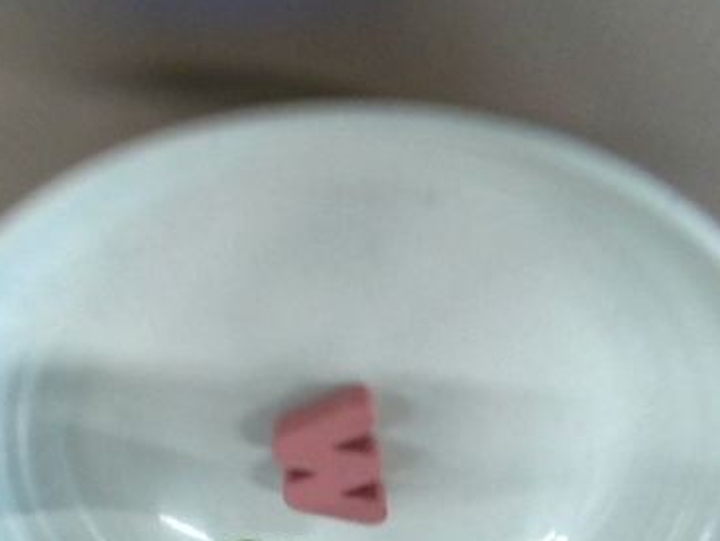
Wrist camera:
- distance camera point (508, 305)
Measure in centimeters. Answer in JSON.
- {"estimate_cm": 16.4}
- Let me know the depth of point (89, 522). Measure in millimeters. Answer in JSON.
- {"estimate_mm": 184}
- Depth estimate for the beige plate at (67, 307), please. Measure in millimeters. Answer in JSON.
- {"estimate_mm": 156}
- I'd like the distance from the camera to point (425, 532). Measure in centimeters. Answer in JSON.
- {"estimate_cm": 19.1}
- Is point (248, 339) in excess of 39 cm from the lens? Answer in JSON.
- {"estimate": false}
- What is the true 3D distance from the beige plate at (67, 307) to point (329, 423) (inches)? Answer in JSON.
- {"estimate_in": 2.5}
